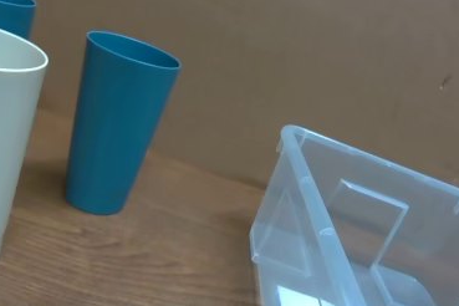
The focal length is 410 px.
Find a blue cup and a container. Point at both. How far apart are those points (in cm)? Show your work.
Blue cup: pixel (128, 76), depth ≈ 34.0 cm
Container: pixel (386, 250), depth ≈ 51.1 cm
Offset in the image plane ≈ 34.5 cm
Depth offset = 51.1 − 34.0 = 17.1 cm
Straight-line distance = √(offset in the image plane² + depth offset²) = √(34.5² + 17.1²) = 38.5 cm
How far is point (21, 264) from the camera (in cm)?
32.8
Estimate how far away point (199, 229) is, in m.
0.466
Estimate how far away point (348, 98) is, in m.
0.554
